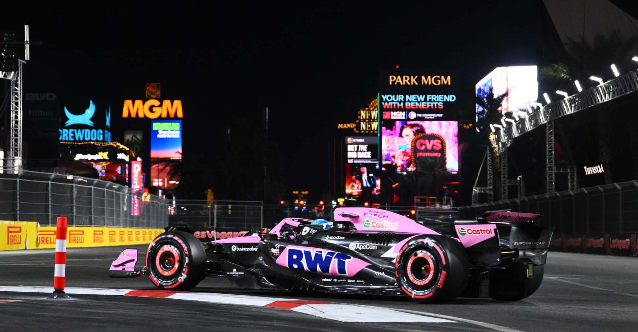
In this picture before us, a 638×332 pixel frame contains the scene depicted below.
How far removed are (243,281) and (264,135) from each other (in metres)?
54.8

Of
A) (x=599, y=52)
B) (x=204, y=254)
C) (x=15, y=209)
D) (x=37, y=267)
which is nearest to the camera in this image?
(x=204, y=254)

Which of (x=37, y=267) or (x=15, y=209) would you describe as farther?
(x=15, y=209)

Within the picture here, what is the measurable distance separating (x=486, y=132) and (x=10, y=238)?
150 ft

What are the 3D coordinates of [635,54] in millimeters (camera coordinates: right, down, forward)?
(18085, -6377, 45031)

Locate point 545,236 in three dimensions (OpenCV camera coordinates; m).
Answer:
(2.78, 0.87, 9.66)

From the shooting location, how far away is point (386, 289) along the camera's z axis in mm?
9312

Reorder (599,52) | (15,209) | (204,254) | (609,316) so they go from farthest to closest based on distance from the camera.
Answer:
(599,52) → (15,209) → (204,254) → (609,316)

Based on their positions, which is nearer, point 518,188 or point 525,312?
point 525,312

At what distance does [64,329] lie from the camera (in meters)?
6.23

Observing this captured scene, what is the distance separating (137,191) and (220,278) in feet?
101

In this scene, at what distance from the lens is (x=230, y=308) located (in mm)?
8094

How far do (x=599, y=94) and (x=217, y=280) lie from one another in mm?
27026

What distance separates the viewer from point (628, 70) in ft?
149

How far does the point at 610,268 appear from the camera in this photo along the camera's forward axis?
1902 cm

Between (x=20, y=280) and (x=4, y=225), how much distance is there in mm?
15202

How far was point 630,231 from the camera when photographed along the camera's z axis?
1047 inches

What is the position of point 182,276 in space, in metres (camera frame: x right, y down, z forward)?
(-1.74, 1.42, 10.09)

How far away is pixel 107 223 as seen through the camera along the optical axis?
36.3 meters

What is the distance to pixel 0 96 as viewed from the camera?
6203 cm

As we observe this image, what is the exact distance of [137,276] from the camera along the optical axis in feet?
35.3

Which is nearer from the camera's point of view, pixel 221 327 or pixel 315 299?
pixel 221 327

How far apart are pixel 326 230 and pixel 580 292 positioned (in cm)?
414
